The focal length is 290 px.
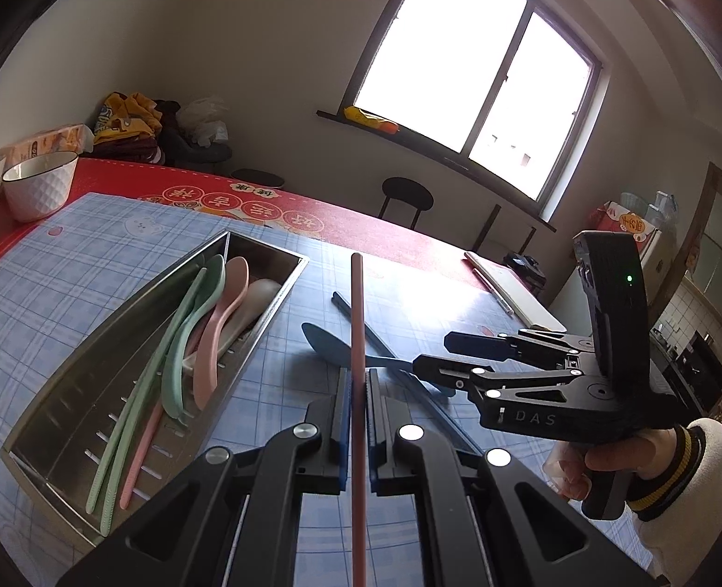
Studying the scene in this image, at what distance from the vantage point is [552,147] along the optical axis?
1.377 m

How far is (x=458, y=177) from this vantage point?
4.270 ft

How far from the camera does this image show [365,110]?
1.168m

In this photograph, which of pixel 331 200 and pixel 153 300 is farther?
pixel 331 200

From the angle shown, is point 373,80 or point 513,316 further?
point 373,80

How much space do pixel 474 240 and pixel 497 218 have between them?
196 mm

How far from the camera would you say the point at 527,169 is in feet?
4.788

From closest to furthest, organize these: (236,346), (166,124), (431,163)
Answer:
1. (236,346)
2. (166,124)
3. (431,163)

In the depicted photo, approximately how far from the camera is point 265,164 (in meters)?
1.123

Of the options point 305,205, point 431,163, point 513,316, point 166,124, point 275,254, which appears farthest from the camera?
point 431,163

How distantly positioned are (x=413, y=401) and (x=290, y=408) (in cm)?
10.5

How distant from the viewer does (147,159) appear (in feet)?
1.923

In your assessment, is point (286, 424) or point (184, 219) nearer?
point (286, 424)

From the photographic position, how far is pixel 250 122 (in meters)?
1.002

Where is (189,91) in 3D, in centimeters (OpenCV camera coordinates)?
(-73.7, -88.9, 83.7)

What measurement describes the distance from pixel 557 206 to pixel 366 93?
4.351 feet

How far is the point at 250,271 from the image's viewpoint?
0.917 feet

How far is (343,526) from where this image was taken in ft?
0.405

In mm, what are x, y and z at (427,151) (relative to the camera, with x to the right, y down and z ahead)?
(316, -672, 1205)

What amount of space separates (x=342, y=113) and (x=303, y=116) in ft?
0.565

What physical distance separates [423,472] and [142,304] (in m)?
0.193

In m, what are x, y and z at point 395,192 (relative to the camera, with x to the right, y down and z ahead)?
(0.156, -0.456, 1.235)

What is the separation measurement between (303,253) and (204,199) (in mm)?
210
